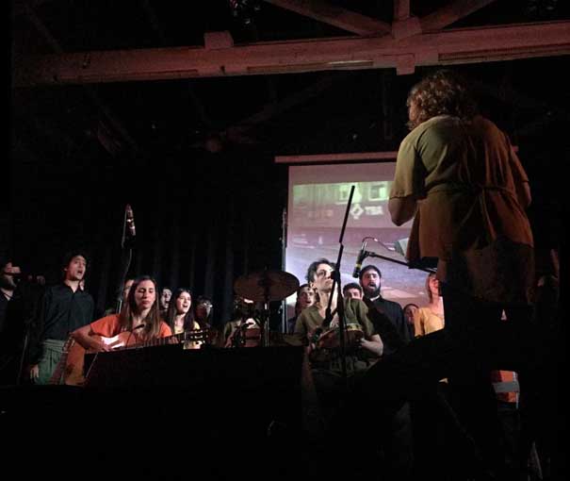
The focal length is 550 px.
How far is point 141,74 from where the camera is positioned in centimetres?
583

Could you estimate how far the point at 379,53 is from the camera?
5.38 m

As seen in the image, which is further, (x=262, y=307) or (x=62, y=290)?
(x=62, y=290)

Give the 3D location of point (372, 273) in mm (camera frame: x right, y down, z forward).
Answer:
(995, 369, 6227)

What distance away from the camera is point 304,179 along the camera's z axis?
8.02 meters

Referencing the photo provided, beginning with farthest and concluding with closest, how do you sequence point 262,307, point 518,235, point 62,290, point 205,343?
point 62,290 → point 262,307 → point 205,343 → point 518,235

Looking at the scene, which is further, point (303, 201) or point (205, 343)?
point (303, 201)

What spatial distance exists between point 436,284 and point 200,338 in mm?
2912

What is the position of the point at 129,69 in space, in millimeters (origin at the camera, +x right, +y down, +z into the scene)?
(-1636, -1800, 5770)

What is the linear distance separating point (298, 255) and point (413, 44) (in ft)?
10.7

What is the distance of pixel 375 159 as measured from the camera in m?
8.05

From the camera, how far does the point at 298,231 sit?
768 cm

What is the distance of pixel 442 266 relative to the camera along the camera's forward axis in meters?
1.82

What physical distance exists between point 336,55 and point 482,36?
54.9 inches

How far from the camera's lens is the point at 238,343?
456 cm

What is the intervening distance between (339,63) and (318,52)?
24 centimetres

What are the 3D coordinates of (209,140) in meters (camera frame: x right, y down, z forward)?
(-1.15, -1.52, 8.40)

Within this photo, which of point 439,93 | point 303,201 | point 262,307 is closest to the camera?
point 439,93

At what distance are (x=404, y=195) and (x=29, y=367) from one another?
4.99 meters

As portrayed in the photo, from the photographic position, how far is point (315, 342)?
4.20m

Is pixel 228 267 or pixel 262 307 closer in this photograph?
pixel 262 307

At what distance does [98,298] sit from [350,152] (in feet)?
14.5

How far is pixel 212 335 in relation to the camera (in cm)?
373
